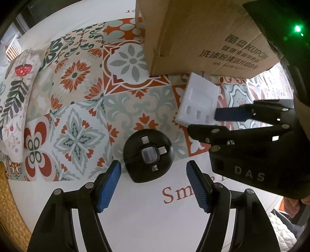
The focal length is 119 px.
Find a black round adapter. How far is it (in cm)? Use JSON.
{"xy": [147, 156], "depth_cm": 11.4}
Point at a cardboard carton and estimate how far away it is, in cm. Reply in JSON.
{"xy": [203, 34], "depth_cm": 7.4}
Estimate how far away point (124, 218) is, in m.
0.127
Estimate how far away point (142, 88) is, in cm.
14.8
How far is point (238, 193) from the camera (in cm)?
6.4
